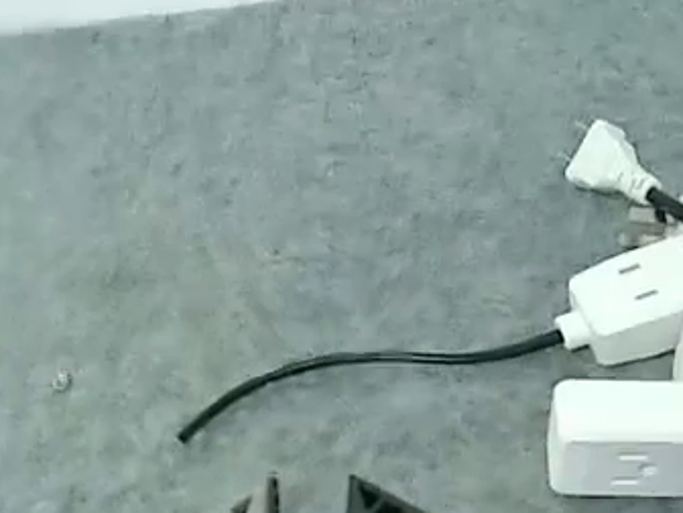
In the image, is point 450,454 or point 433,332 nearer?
point 450,454

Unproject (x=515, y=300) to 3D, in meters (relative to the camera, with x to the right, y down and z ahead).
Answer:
(0.059, 0.015, 0.310)

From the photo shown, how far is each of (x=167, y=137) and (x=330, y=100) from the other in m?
0.07

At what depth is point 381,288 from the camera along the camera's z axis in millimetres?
325

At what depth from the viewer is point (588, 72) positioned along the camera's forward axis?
0.39 m

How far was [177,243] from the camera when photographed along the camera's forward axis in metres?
0.36

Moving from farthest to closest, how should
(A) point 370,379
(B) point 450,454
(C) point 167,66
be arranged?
(C) point 167,66 > (A) point 370,379 > (B) point 450,454

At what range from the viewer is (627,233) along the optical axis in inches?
12.66

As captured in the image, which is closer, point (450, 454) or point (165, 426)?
point (450, 454)

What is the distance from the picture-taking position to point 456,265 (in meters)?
0.33

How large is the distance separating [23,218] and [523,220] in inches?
8.15

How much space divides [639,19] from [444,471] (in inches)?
9.47

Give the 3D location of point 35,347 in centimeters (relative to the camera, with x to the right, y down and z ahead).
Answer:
(-11.1, 3.3, 33.8)

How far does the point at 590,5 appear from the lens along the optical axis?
424 millimetres

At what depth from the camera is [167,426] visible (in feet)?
0.99

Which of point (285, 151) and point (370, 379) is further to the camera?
point (285, 151)

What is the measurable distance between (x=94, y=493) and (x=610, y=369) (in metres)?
0.17

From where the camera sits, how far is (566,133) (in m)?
0.36

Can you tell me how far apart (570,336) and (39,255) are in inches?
8.42

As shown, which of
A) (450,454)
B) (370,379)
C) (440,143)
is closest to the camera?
(450,454)

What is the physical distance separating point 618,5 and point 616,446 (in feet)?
0.82

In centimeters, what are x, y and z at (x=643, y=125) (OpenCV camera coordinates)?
(11.7, -5.1, 35.9)

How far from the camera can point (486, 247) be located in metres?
0.33
